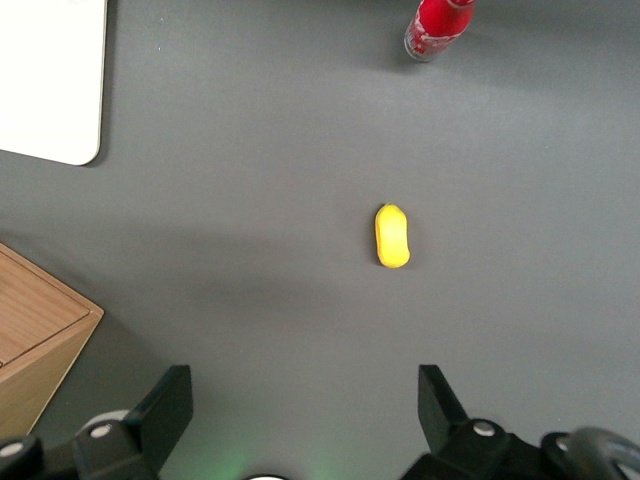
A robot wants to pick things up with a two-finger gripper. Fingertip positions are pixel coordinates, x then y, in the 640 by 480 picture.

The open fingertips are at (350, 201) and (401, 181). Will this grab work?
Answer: No

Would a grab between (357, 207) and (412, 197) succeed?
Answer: No

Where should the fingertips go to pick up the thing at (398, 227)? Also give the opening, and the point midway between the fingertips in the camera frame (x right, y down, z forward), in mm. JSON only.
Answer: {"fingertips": [[368, 236], [411, 232]], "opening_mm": 58, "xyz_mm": [89, -8, 524]}

